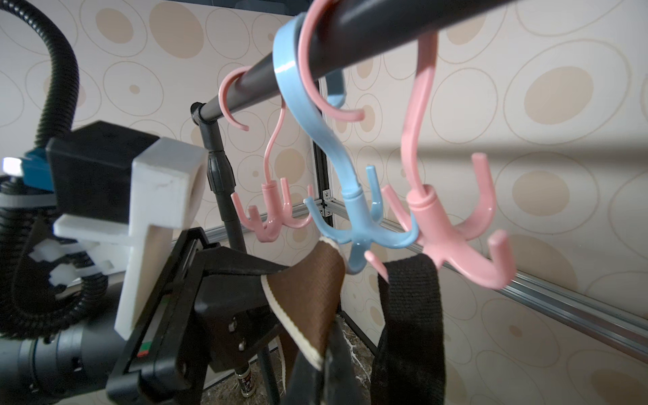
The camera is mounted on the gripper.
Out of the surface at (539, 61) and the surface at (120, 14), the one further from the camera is the surface at (120, 14).
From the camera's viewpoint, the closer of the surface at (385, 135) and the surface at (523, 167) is the surface at (523, 167).
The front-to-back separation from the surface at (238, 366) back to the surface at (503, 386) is 10.3 in.
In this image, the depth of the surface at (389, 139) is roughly 19.5 in.
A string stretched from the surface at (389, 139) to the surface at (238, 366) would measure 18.1 in.
